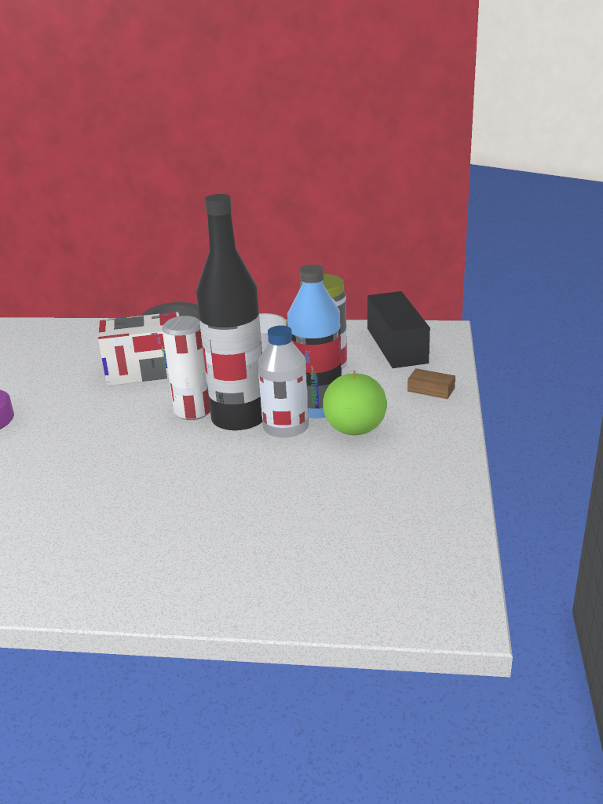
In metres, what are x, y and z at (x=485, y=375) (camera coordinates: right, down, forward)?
(0.549, -0.078, 2.521)

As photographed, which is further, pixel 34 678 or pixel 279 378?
pixel 34 678

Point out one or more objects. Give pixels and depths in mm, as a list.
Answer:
- bottle (283, 385): 1057 mm

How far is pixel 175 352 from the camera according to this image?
42.89 inches

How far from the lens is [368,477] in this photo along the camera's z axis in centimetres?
101.1

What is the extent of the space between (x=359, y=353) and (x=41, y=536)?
561mm

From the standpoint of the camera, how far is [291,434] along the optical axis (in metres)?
1.095

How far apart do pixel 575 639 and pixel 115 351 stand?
1031mm

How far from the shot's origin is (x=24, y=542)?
0.936 meters

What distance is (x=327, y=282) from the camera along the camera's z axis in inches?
46.78

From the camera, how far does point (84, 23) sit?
154.3 cm

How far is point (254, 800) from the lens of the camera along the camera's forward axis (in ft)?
4.439

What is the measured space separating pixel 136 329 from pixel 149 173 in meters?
0.572

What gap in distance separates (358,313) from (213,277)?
0.784 m

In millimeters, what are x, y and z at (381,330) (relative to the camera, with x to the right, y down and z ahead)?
(120, -107, 1278)

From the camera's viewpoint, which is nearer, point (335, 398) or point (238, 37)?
point (335, 398)

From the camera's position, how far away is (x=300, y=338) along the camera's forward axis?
1.080 meters

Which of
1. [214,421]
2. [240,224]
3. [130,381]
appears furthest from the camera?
[240,224]
